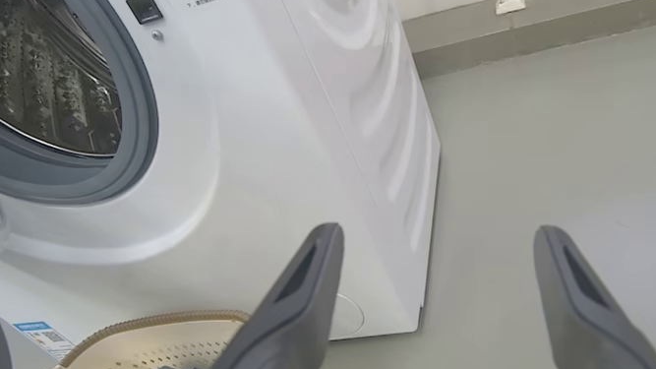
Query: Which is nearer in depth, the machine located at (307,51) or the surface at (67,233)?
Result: machine located at (307,51)
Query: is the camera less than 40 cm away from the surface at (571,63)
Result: No.
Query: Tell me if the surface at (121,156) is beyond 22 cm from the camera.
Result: Yes.
